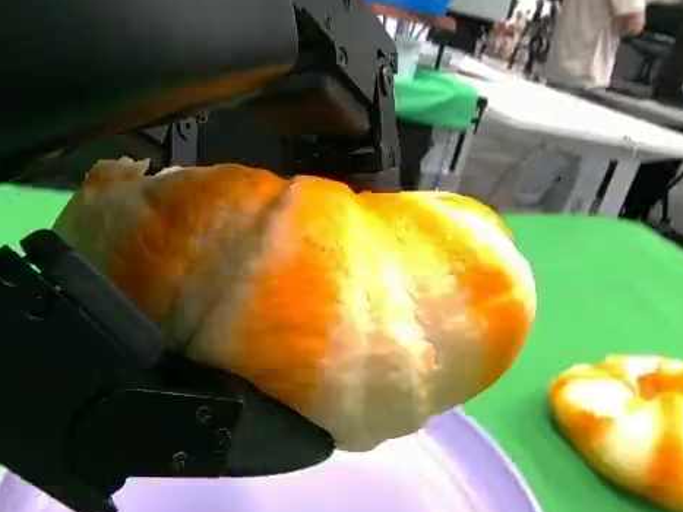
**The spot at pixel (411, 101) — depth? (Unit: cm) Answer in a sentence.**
The range from the camera to the spot at pixel (411, 101) is 87.8 centimetres.

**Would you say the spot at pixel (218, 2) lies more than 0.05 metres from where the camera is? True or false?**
true

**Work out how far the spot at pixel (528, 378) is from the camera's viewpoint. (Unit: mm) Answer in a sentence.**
Seen from the camera, the spot at pixel (528, 378) lies at a depth of 359 millimetres.

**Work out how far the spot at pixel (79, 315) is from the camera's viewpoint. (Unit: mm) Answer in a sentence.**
The range from the camera to the spot at pixel (79, 315) is 78 millimetres.

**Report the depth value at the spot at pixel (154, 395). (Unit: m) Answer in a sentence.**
The spot at pixel (154, 395) lies at roughly 0.085 metres from the camera.

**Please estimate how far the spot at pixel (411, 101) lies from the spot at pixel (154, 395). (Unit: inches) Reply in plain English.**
Straight-line distance, the spot at pixel (411, 101) to the spot at pixel (154, 395): 33.2 inches.

